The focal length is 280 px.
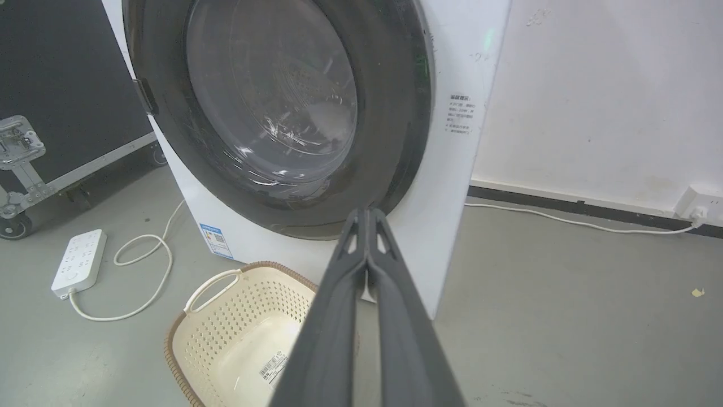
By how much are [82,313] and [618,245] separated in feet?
4.786

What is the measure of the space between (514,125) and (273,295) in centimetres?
81.2

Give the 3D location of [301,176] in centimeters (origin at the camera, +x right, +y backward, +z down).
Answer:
(-10.1, -48.9, -4.4)

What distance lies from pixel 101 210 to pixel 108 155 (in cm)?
21.2

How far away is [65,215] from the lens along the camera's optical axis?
3.288 feet

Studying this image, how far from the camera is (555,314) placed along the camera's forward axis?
0.620 m

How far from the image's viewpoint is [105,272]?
76.7 centimetres

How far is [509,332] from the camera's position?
59.3cm

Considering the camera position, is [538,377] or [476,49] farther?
[538,377]

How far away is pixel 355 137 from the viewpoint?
0.373 metres

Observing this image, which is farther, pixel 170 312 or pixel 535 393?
pixel 170 312

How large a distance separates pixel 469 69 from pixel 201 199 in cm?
60.4

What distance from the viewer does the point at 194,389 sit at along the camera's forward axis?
392 mm

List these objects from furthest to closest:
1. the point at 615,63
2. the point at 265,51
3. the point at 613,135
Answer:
the point at 613,135, the point at 615,63, the point at 265,51

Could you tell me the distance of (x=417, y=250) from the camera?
0.485 metres

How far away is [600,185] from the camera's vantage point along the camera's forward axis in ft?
2.677

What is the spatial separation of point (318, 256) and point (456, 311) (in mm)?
346

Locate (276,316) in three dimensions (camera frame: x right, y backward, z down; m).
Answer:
(-0.188, -0.629, 0.264)

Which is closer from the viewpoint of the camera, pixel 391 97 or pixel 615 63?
pixel 391 97

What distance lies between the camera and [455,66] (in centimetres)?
30.6

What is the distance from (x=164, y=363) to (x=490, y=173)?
3.343 ft

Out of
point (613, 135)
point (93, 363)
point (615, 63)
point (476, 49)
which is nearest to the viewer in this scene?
point (476, 49)

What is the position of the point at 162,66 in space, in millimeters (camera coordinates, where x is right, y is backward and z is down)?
(-315, -433, -216)
